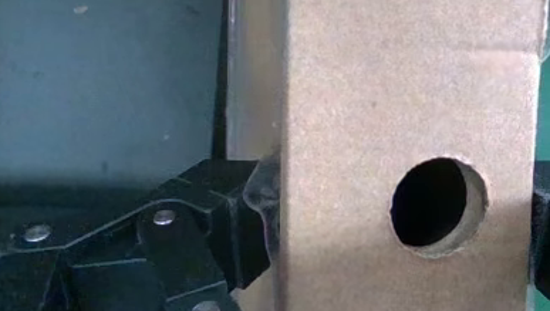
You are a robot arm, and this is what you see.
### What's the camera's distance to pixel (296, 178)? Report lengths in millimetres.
Roughly 115 millimetres

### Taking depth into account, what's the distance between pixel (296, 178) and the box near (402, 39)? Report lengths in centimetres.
Roughly 3.3 centimetres

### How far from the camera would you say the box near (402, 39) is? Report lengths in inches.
Roughly 4.5 inches

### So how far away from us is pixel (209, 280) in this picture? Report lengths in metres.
Roughly 0.097 metres

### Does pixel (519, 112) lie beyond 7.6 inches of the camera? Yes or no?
No

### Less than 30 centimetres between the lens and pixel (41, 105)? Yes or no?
No

